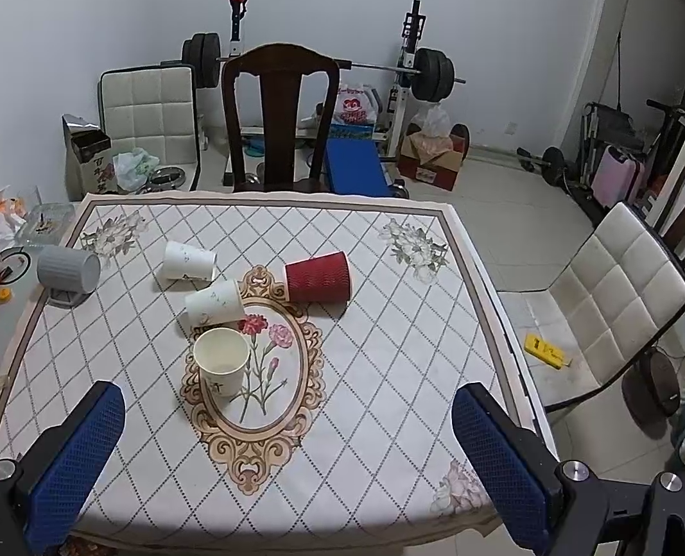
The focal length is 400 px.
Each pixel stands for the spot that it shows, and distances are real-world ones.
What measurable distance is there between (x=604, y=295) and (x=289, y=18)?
2.15 meters

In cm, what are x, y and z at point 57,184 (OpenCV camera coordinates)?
(-93.9, -31.7, 104.4)

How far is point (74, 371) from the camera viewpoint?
0.51 m

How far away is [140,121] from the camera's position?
1.36 m

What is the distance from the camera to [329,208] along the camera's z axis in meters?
0.89

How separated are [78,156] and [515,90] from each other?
2812 mm

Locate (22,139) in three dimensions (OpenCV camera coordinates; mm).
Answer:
(-888, -399, 797)

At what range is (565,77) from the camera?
2459 millimetres

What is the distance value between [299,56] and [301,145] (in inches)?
48.70

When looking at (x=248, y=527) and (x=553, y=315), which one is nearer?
(x=248, y=527)

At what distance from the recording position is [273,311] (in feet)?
2.18

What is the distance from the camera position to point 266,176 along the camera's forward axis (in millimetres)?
1485

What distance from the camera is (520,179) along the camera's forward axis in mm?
2769

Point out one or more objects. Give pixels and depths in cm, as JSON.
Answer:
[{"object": "red cup", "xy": [318, 276], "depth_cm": 64.6}, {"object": "grey cup", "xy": [69, 271], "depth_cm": 56.5}, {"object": "white cup", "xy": [215, 303], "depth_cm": 58.8}]

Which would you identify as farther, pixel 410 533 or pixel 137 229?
pixel 137 229

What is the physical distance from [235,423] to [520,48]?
2914 millimetres

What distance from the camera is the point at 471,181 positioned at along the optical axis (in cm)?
259.5

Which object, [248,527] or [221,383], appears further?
[221,383]
